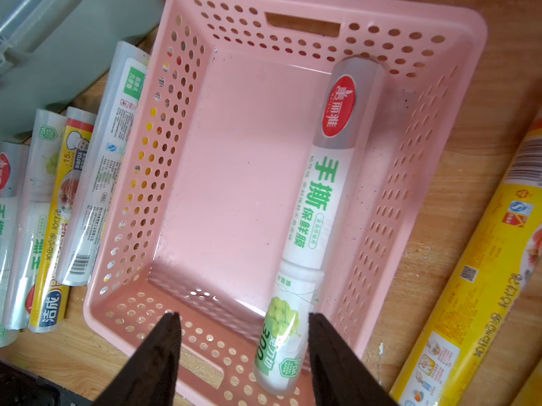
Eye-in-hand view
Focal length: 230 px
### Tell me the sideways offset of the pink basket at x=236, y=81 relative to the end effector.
Should be 1.8 cm left.

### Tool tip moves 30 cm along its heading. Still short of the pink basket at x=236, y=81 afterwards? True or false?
False.

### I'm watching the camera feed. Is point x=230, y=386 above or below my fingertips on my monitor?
Point x=230, y=386 appears below the fingertips in the image.

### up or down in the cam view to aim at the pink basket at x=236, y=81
Up, as the camera sees it.

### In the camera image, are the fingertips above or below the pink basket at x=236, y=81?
In the camera image, the fingertips are below the pink basket at x=236, y=81.

